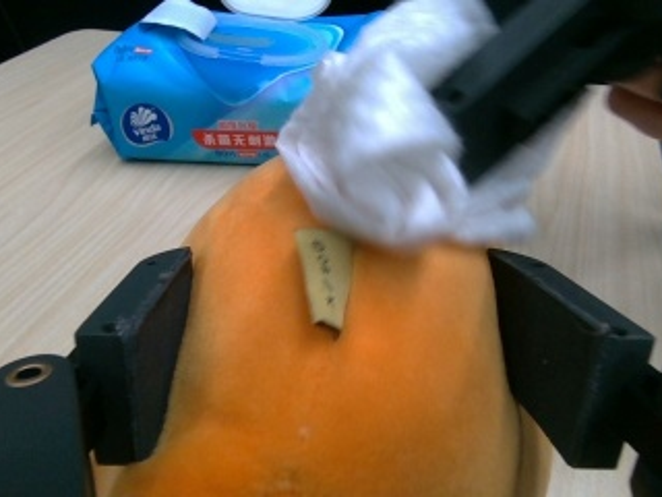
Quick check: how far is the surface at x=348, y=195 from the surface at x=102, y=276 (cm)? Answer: That's roughly 19.6 centimetres.
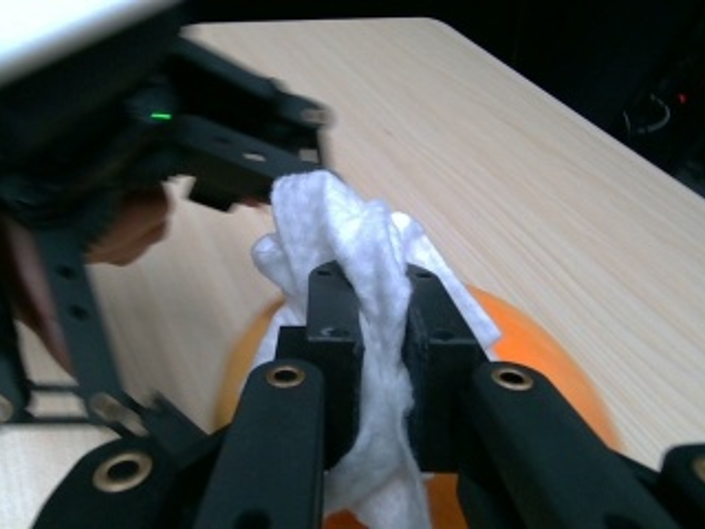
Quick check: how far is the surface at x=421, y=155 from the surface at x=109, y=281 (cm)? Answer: That's roughly 26.6 centimetres.
